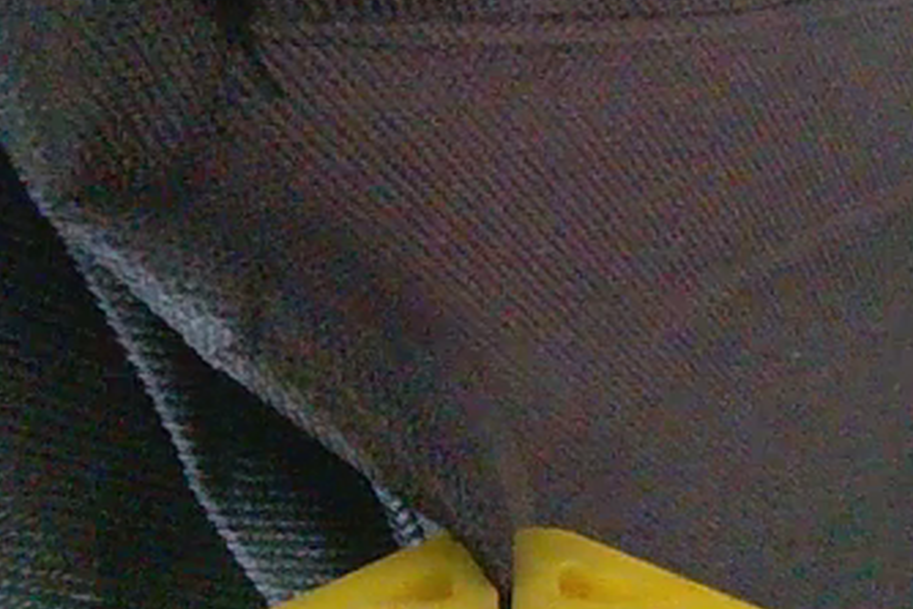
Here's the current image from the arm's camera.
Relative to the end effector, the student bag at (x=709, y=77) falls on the right.
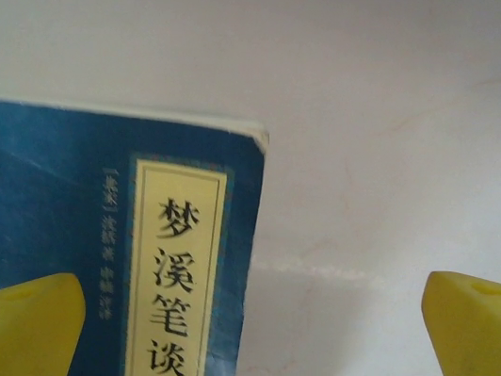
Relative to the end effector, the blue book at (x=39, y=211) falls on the left.
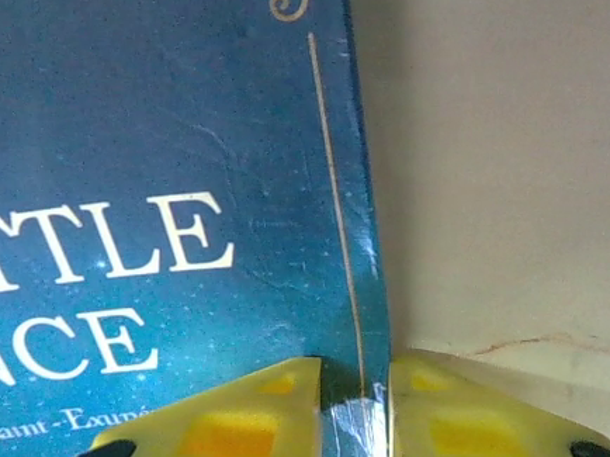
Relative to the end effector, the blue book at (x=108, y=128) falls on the left.
